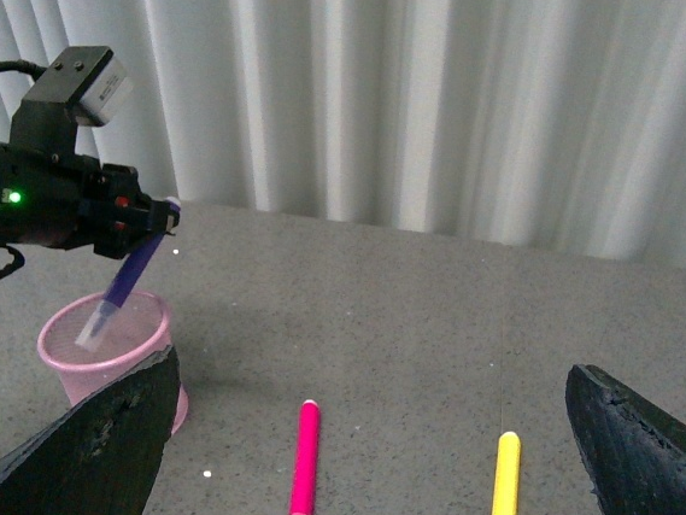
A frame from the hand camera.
For alignment with the yellow marker seen at (506, 489), what lateral step should the arm take? Right: 4 inches
How far away along the pointing direction is the yellow marker seen at (506, 489) from the gripper fingertips? 5 inches
In this wrist-cam shot, should you move up or down to point straight at the yellow marker seen at (506, 489)? Down
